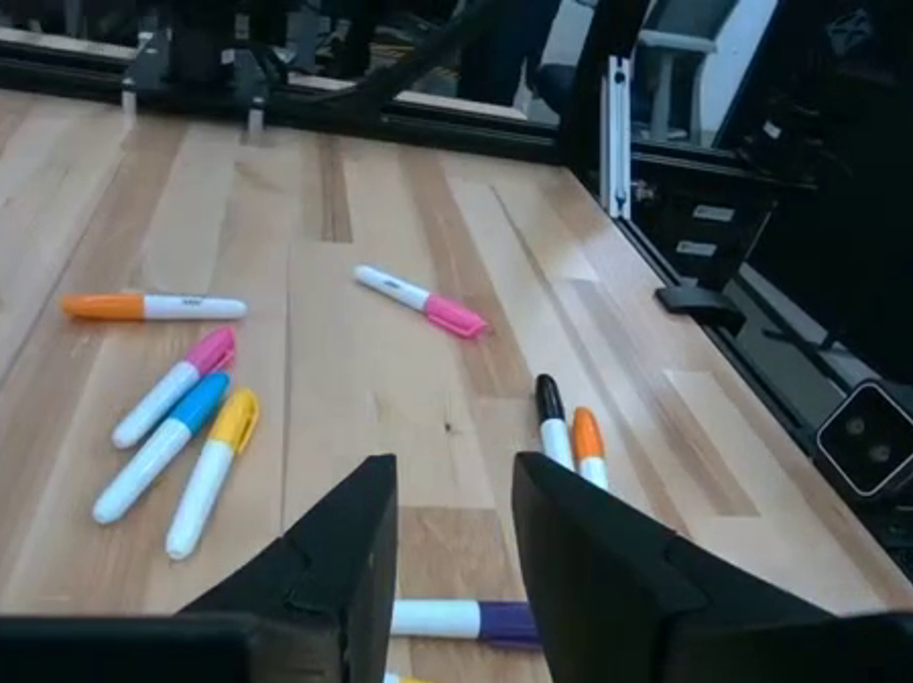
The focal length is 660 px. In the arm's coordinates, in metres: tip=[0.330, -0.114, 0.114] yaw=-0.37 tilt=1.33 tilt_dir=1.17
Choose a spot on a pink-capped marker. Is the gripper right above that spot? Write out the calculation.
Pink-capped marker: pixel (208, 356)
Spot straight below the gripper: below the picture
Gap right in the picture ≈ -0.087 m
Gap up in the picture ≈ 0.178 m
Picture right, in the arm's axes = (cos(yaw), sin(yaw)) = (cos(-0.37), sin(-0.37)) = (0.932, -0.362)
Picture up, in the arm's axes = (-sin(yaw), cos(yaw)) = (0.362, 0.932)
Move = gap right · picture right + gap up · picture up = -0.087 · (0.932, -0.362) + 0.178 · (0.362, 0.932) = (-0.017, 0.197) m
Target = tip + move = (0.330, -0.114) + (-0.017, 0.197) = (0.313, 0.083) m
Length of the move = √((-0.017)² + 0.197²) = 0.198 m
Lined up (within 0.02 m)? 0.198 ≥ 0.02, so no
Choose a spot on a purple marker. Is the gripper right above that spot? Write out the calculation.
Purple marker: pixel (499, 623)
Spot straight below the gripper: below the picture
Gap right in the picture ≈ 0.040 m
Gap up in the picture ≈ 0.058 m
Picture right, in the arm's axes = (cos(yaw), sin(yaw)) = (cos(-0.37), sin(-0.37)) = (0.932, -0.362)
Picture up, in the arm's axes = (-sin(yaw), cos(yaw)) = (0.362, 0.932)
Move = gap right · picture right + gap up · picture up = 0.040 · (0.932, -0.362) + 0.058 · (0.362, 0.932) = (0.058, 0.040) m
Target = tip + move = (0.330, -0.114) + (0.058, 0.040) = (0.388, -0.074) m
Length of the move = √(0.058² + 0.040²) = 0.070 m
Lined up (within 0.02 m)? 0.070 ≥ 0.02, so no
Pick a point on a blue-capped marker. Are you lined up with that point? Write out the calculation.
Blue-capped marker: pixel (200, 403)
Spot straight below the gripper: below the picture
Gap right in the picture ≈ -0.083 m
Gap up in the picture ≈ 0.145 m
Picture right, in the arm's axes = (cos(yaw), sin(yaw)) = (cos(-0.37), sin(-0.37)) = (0.932, -0.362)
Picture up, in the arm's axes = (-sin(yaw), cos(yaw)) = (0.362, 0.932)
Move = gap right · picture right + gap up · picture up = -0.083 · (0.932, -0.362) + 0.145 · (0.362, 0.932) = (-0.025, 0.165) m
Target = tip + move = (0.330, -0.114) + (-0.025, 0.165) = (0.305, 0.051) m
Length of the move = √((-0.025)² + 0.165²) = 0.167 m
Lined up (within 0.02 m)? 0.167 ≥ 0.02, so no
